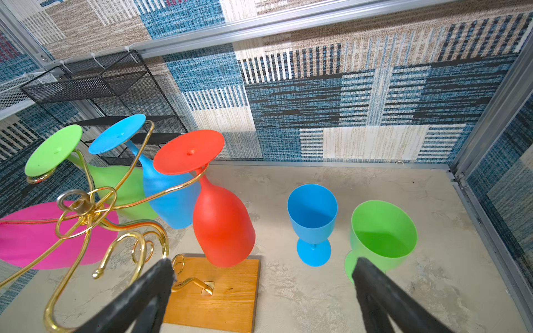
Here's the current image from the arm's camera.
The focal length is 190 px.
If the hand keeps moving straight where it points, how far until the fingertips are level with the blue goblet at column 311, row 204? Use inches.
9.2 in along the approach axis.
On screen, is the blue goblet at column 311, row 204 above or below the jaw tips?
In the 2D image, the blue goblet at column 311, row 204 is above the jaw tips.
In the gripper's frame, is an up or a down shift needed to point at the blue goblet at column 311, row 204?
Move the gripper down.
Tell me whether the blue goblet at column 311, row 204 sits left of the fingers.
No
